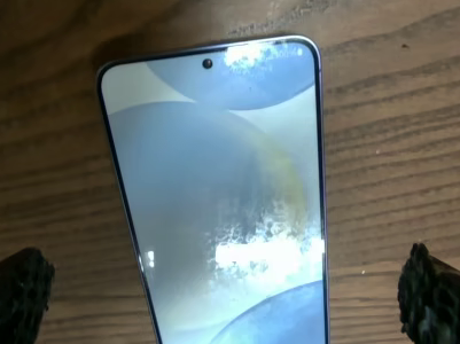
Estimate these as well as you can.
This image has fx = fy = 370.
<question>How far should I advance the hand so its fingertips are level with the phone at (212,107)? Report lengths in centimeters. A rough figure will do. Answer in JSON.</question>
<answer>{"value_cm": 5}</answer>
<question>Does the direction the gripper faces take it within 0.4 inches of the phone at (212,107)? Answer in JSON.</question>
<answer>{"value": false}</answer>
